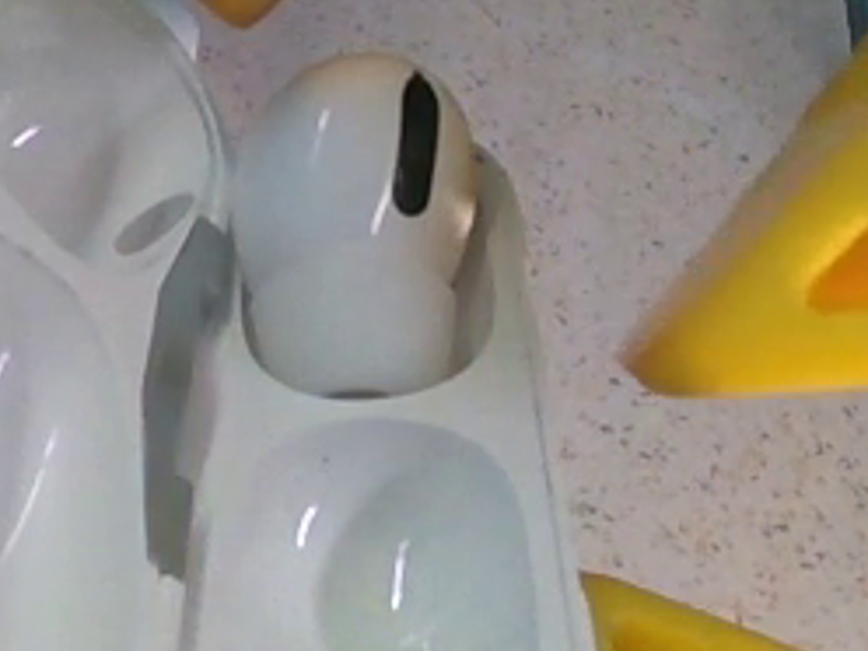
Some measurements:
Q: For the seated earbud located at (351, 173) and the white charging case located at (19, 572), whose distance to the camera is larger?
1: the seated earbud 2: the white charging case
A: 1
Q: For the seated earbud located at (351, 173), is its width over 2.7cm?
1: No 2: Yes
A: 1
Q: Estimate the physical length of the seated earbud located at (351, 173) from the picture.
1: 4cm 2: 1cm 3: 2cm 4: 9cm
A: 3
